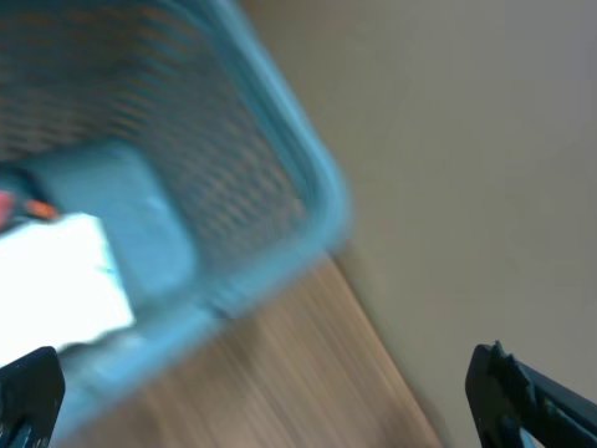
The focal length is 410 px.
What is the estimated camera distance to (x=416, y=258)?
2.017 ft

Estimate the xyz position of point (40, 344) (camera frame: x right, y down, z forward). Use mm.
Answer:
(-250, 117, 371)

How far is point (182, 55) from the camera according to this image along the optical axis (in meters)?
0.417

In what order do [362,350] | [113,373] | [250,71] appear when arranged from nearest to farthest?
[113,373] < [250,71] < [362,350]

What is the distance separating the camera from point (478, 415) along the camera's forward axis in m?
0.095

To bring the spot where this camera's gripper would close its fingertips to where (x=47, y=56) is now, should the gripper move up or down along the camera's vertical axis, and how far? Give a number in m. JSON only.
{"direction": "up", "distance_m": 0.186}

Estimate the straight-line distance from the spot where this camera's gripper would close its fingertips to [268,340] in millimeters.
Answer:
516

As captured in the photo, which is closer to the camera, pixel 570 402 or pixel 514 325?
pixel 570 402

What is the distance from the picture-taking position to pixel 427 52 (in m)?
0.493

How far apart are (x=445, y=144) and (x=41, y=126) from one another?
1.561 ft

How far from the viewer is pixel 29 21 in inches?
11.98

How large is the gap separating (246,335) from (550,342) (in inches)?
15.43

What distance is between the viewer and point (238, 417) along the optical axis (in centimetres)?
52.5

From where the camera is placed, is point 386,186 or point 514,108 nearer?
point 514,108

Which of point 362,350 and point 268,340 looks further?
point 362,350

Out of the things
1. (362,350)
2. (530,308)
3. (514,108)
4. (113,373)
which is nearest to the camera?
(113,373)

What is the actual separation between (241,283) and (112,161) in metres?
0.340

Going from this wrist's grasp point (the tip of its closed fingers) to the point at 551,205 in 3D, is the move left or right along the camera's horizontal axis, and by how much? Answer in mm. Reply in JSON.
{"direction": "right", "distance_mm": 286}

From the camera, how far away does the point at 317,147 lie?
0.370 m

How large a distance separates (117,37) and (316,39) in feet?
0.995

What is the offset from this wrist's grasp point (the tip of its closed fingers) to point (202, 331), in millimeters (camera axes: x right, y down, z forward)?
(-56, 38, 170)

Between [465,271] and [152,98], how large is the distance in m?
0.465

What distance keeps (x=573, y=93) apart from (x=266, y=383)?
19.52 inches

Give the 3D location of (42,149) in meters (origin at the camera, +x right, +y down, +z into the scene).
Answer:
(-0.302, -0.088, 0.453)

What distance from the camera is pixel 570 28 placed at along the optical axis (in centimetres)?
39.7

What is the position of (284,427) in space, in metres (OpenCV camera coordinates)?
(-0.020, 0.281, 0.556)

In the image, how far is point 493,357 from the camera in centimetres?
8.9
